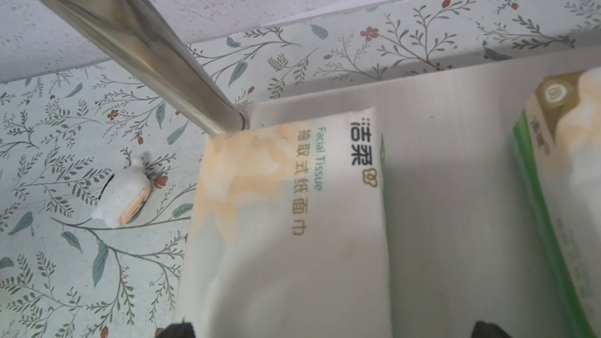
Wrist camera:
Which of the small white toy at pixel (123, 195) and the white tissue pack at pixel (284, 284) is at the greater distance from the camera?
That would be the small white toy.
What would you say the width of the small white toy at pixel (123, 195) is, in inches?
Just about 1.5 inches.
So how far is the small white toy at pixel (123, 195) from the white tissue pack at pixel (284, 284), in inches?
About 9.8 inches, straight-line.
